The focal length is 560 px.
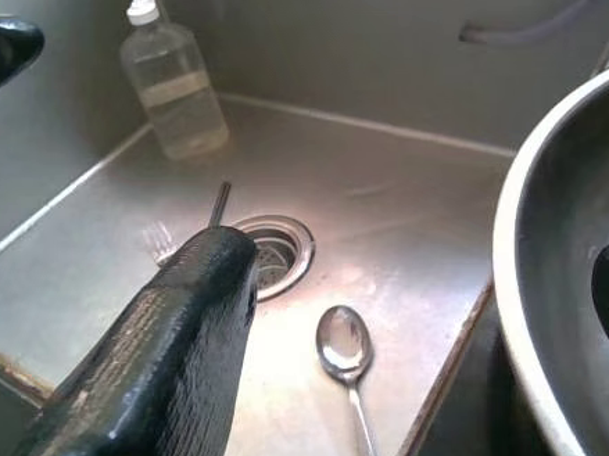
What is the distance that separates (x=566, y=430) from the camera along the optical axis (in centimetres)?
8.4

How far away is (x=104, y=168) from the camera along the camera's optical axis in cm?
63.7

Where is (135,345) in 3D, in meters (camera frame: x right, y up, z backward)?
(-0.019, -0.013, -0.065)

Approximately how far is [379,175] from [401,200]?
4.2 centimetres

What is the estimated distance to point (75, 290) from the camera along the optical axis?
515 mm

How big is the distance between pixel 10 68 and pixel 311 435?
27.0 cm

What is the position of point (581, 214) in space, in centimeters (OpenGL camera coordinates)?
(7.1, 0.4, -13.6)

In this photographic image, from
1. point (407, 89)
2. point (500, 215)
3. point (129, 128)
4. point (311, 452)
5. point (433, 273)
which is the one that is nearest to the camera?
point (500, 215)

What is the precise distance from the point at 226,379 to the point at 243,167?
52.1cm

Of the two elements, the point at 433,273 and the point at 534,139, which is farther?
the point at 433,273

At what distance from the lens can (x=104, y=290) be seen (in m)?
0.51

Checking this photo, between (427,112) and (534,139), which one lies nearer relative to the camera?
(534,139)

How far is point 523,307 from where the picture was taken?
0.332 ft

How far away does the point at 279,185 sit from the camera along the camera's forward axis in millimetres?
558

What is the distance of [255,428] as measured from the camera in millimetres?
378

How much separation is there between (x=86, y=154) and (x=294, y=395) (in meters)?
0.38

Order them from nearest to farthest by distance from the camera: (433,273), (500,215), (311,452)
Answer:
(500,215)
(311,452)
(433,273)

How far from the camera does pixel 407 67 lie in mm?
505

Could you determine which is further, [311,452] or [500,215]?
[311,452]

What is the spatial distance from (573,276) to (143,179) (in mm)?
544

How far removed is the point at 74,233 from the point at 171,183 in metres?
0.11

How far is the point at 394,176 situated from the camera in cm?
52.3

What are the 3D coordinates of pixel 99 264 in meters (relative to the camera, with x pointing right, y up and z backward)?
(-0.191, -0.033, -0.534)
